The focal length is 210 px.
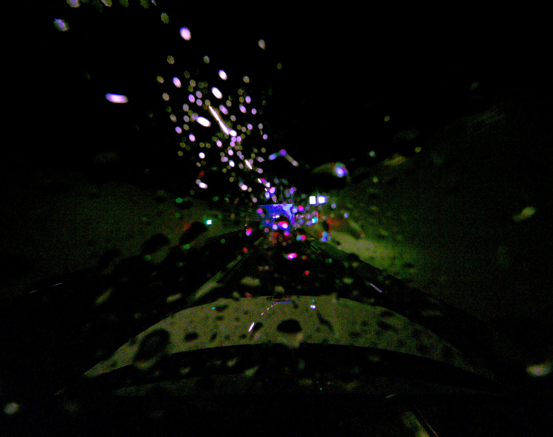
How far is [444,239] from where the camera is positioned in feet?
11.7

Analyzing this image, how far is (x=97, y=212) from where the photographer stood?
7060 mm

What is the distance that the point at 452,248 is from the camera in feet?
11.2

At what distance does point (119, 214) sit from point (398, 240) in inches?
378

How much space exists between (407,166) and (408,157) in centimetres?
18

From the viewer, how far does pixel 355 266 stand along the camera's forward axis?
6245 mm

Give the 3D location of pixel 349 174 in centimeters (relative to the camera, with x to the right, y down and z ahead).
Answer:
(271, -167, 815)

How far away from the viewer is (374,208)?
6.16 metres

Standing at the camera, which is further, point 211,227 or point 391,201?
point 211,227

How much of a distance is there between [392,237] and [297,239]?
960 cm

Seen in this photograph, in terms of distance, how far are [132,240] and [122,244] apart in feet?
1.72

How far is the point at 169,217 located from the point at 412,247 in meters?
11.4

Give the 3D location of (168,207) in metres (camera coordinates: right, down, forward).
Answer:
(-6.13, -0.55, 11.37)

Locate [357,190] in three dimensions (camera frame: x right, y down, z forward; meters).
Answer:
(2.74, -0.94, 7.38)

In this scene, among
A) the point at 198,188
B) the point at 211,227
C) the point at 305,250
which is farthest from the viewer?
the point at 211,227

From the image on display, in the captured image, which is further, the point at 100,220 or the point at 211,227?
the point at 211,227

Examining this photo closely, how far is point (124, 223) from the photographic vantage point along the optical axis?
8.24m

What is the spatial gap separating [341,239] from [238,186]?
14443 millimetres

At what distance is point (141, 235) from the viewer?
9180mm

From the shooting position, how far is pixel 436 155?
144 inches

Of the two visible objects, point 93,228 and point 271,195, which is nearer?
point 93,228

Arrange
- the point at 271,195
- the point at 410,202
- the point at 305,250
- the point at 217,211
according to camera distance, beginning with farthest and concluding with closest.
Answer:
the point at 271,195
the point at 217,211
the point at 305,250
the point at 410,202

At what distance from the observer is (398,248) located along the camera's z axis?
4981 millimetres
